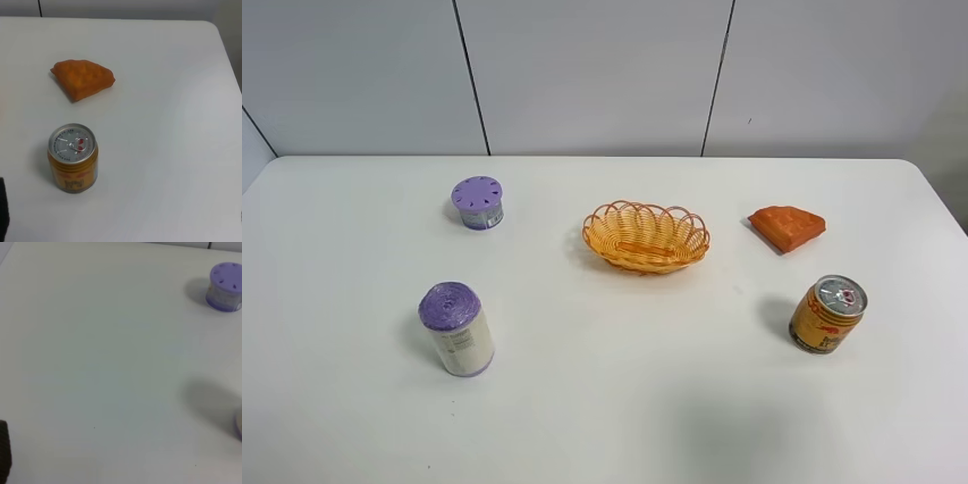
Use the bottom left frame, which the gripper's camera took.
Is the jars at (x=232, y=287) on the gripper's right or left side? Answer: right
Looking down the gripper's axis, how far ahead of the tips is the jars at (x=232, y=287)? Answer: about 40 centimetres
